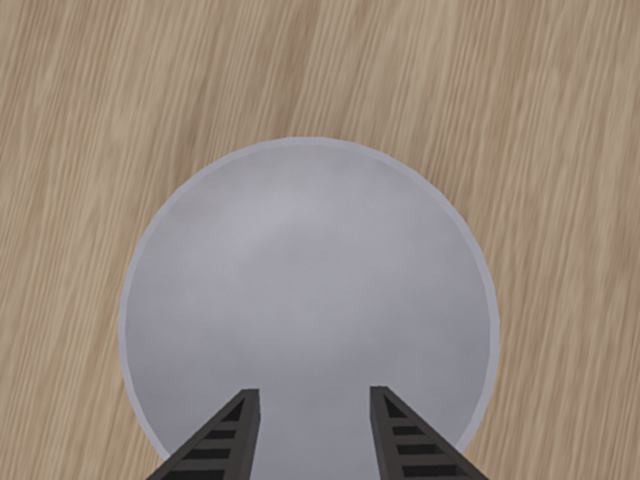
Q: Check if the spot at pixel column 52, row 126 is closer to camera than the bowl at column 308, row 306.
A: no
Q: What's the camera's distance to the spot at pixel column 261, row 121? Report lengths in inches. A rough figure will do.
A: 9 in
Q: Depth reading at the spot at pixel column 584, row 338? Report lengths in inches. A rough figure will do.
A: 7 in
